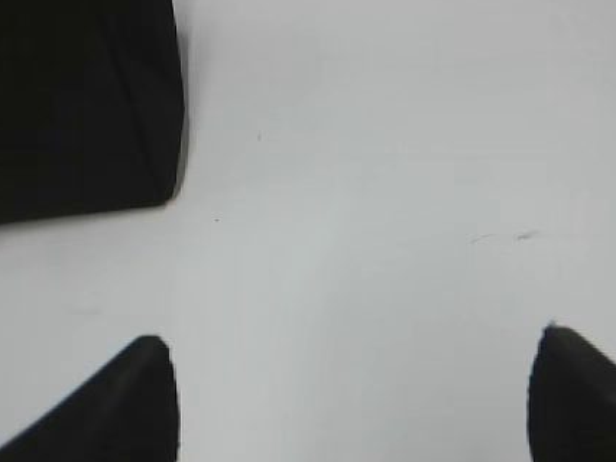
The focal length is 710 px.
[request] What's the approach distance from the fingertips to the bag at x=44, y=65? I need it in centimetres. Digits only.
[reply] 23.6
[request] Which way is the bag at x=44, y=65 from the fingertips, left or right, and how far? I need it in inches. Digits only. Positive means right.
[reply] -5.5
